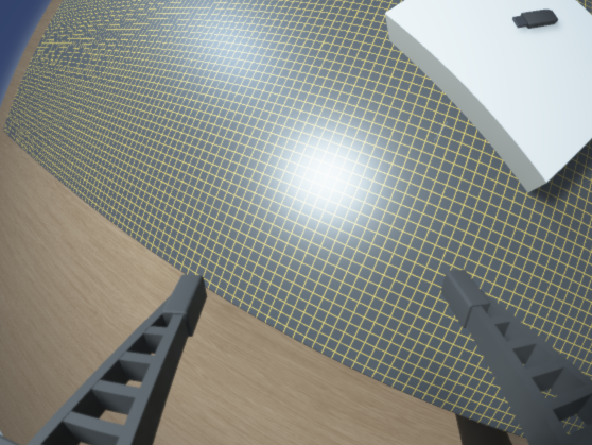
Pixel 31,247: less than 35 in from camera? Return a boolean.
False

Tell me which of the box at 515,67 and pixel 296,44 sits nearer to the lens.
The box at 515,67

In this photo, does pixel 338,358 lie less than 30 in from the point the shot was taken from? Return a boolean.
True

Find out if the plug at 536,18 is farther than 20 in from the camera
Return a boolean.
False

What's the distance to pixel 227,396 from the camera position? A rough figure will do.
51 in

Guess how far pixel 449,58 is from the lens. A rough figure will do.
10 in

